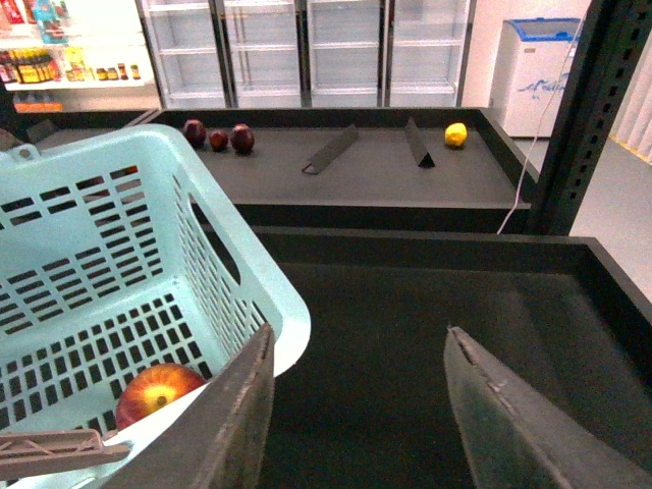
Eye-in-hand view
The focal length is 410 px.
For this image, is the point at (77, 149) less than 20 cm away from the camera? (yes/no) No.
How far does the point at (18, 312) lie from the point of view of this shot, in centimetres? The depth is 40.5 cm.
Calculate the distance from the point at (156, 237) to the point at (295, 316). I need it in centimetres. They're about 26.3 cm apart.
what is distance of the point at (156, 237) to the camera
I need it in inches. Approximately 17.6 in.
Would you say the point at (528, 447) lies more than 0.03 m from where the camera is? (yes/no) Yes.
